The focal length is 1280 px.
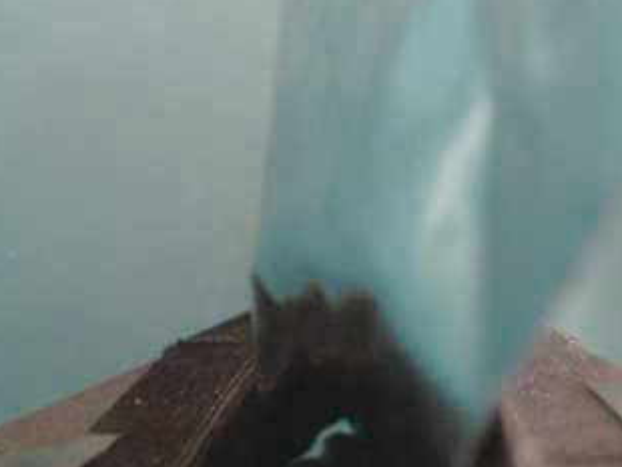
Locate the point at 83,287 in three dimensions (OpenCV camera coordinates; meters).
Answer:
(-0.030, 0.007, 0.169)

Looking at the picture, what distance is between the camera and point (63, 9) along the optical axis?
188 millimetres

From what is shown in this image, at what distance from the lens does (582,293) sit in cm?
18.4

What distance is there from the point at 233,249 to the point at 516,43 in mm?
53

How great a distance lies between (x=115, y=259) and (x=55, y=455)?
8.2cm

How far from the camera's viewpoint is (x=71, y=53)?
0.18 metres

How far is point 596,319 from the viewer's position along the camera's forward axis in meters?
0.18

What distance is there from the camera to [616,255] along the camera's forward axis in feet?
0.61

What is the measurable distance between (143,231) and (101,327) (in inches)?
0.57

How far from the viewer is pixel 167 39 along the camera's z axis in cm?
18.6

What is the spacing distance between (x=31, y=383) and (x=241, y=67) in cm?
5.4

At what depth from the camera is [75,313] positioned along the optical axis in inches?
6.58

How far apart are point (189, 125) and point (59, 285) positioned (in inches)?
1.14

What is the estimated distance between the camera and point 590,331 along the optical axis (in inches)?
7.18

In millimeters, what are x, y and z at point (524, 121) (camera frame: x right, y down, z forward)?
(31, -17, 186)

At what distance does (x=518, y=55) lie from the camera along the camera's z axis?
18.9 cm

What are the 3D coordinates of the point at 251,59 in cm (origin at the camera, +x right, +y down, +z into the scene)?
(-0.8, -2.5, 18.6)

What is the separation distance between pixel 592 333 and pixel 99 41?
0.270 feet
